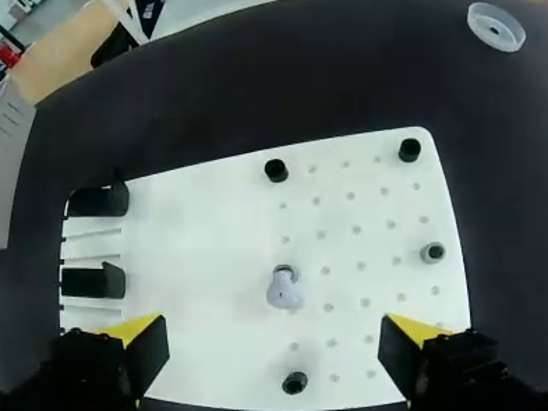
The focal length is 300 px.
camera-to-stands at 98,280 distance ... 6.5 inches.
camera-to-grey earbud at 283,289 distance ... 5.0 inches.
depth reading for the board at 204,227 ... 7.1 inches.
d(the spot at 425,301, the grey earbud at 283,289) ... 3.1 inches.
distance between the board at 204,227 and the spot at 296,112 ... 3.9 inches.
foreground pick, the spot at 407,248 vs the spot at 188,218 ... The spot at 407,248.
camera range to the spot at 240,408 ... 5.6 inches.
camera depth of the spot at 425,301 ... 5.4 inches.
